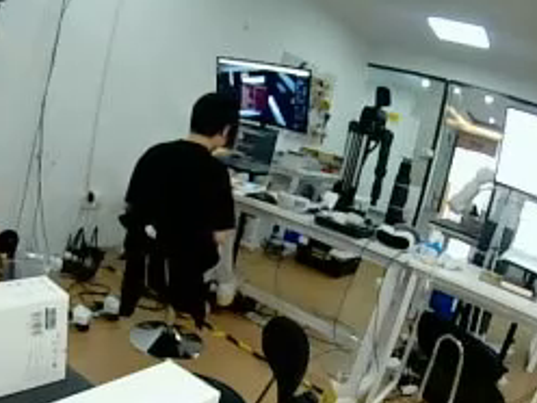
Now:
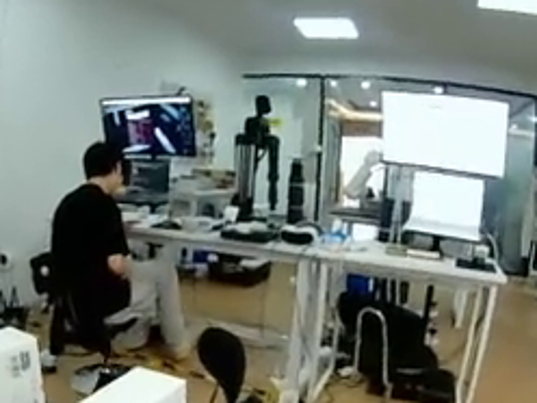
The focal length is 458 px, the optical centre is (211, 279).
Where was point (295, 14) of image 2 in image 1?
[429, 12]
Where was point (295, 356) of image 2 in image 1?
[362, 361]
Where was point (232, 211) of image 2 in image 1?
[332, 197]
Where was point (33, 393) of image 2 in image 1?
[53, 355]
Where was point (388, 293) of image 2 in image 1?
[469, 320]
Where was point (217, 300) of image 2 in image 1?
[299, 282]
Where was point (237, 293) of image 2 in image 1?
[320, 281]
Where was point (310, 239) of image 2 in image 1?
[406, 245]
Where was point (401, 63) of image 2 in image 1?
[527, 85]
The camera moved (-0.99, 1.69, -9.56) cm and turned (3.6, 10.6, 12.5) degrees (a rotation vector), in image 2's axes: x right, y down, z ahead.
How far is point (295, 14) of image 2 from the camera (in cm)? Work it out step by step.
In image 1: (429, 12)
Lens distortion: too large to triangulate
Depth by eye ≈ 386.0 cm
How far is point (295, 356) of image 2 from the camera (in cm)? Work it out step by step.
In image 1: (362, 361)
Lens distortion: too large to triangulate
Depth by eye ≈ 195.4 cm
